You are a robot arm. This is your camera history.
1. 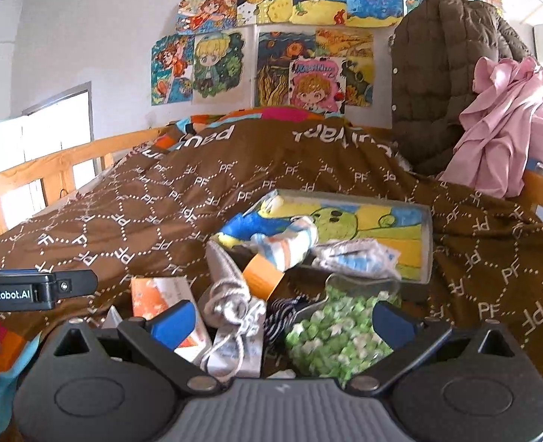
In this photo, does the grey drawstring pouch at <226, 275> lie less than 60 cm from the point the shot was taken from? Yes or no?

yes

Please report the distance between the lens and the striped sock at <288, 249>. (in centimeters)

37.1

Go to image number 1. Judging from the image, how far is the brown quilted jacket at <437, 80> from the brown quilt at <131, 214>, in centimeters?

89.3

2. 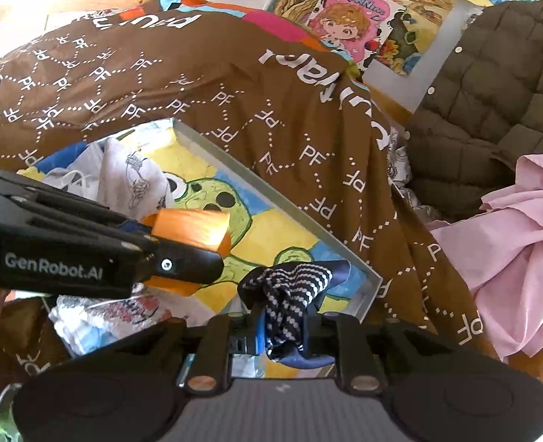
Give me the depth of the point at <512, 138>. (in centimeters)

31.0

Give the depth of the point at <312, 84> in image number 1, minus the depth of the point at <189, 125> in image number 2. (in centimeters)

72.1

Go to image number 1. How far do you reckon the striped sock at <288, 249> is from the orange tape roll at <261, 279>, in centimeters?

8.6

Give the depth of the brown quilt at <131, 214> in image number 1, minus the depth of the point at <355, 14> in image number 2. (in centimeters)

-15.5

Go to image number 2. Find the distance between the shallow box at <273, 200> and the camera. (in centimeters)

32.0

